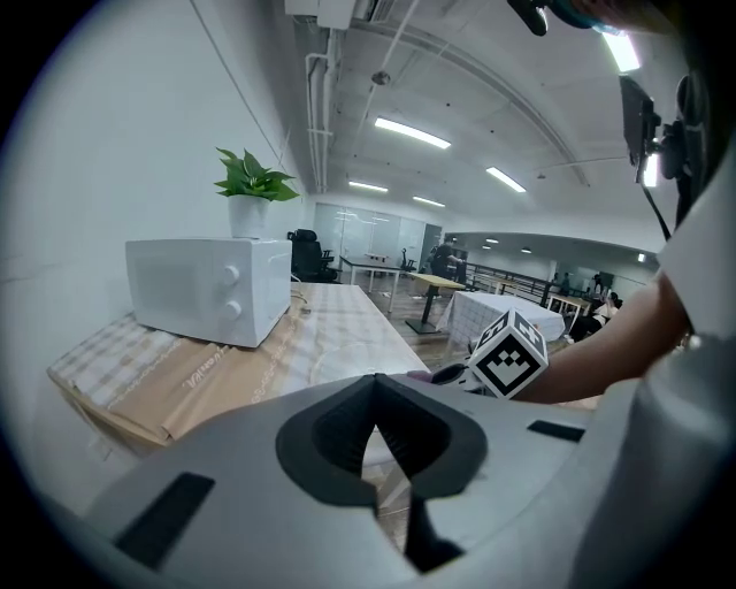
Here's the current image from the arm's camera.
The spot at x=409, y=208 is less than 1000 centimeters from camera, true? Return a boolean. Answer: true
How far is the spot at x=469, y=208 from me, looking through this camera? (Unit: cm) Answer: 528 centimeters
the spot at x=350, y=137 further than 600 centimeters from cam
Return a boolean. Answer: false
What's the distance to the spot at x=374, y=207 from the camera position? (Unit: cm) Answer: 539 centimeters
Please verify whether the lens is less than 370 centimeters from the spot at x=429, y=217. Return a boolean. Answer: false
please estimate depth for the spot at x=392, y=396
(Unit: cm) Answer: 9 centimeters
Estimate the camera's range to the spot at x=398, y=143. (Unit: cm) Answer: 323 centimeters
